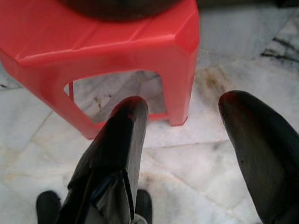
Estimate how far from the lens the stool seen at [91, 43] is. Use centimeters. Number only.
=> 24.2
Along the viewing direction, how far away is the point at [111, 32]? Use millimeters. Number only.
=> 241
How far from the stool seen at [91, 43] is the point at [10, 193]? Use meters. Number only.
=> 0.623
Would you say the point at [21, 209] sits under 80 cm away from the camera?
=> yes
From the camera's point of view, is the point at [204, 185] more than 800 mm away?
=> no
